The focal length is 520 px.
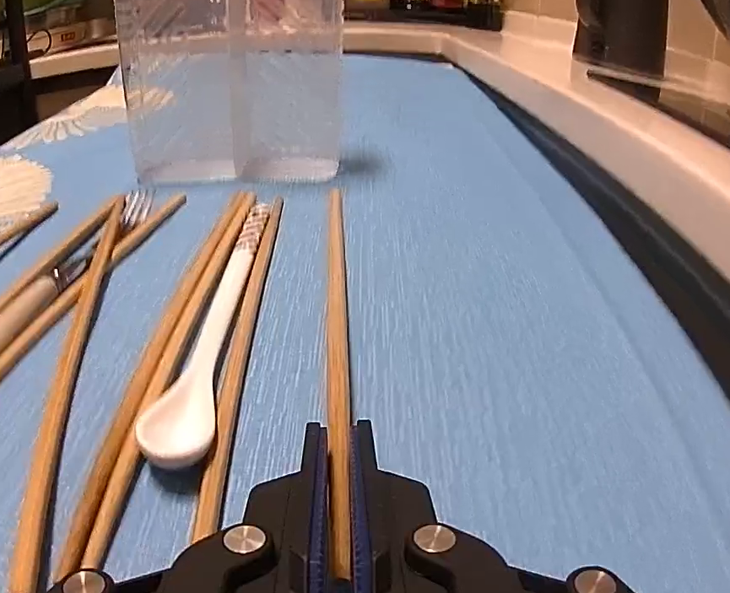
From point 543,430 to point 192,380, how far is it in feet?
0.380

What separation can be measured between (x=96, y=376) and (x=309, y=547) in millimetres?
127

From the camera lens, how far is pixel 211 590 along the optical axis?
0.060 metres

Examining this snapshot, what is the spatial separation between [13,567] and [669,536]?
17.9cm

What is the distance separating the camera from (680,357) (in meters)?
0.192

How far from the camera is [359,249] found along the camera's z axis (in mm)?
251

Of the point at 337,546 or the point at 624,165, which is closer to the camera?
the point at 337,546

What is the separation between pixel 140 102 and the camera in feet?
1.000

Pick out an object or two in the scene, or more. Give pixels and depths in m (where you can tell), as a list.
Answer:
- clear two-compartment holder [229,65]
- blue tablecloth [505,352]: 0.190 m
- white spoon [193,386]: 0.159 m

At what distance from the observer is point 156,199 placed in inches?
11.96

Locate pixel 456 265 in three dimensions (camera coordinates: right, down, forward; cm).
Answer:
(4.3, -1.5, 24.1)

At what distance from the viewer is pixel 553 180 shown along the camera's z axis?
357 millimetres

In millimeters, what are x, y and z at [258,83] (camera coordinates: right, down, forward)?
(-65, -135, 303)

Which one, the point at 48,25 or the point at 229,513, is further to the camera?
the point at 48,25

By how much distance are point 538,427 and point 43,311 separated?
0.202 m

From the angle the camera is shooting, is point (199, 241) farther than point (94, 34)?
No

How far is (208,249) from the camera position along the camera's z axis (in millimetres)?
236

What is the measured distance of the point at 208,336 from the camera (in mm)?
184
